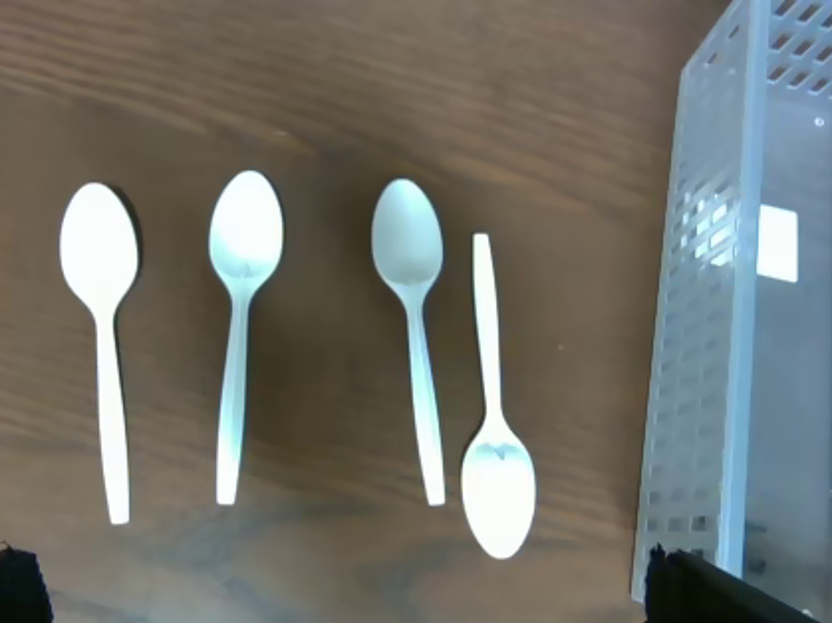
- the white basket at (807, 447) left/right of gripper: right
- distance from camera to the white basket: 33.8 cm
- lateral correction for the white plastic spoon at (98, 229): left by 12.1 cm
- fingertips to the white plastic spoon at (98, 229) along approach axis: 25.0 cm
